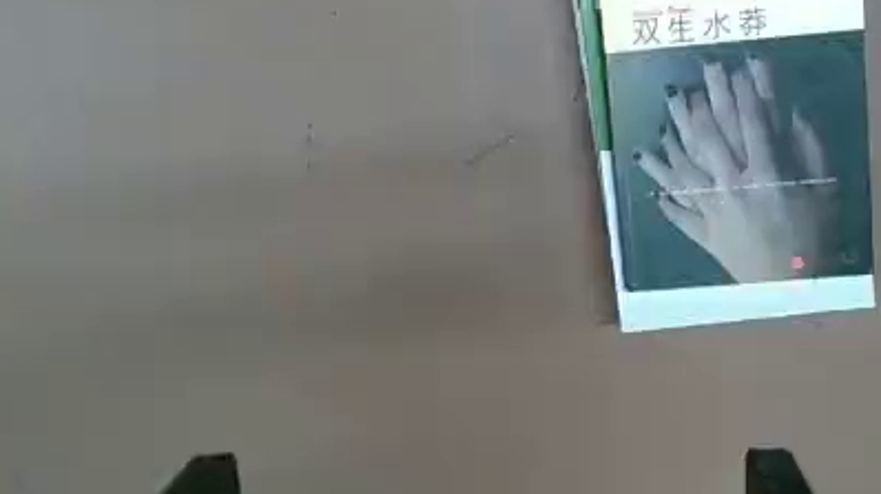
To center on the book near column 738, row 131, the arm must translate right.
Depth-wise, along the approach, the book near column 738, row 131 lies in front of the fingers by 406mm.
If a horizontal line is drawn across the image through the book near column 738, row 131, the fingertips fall below it.
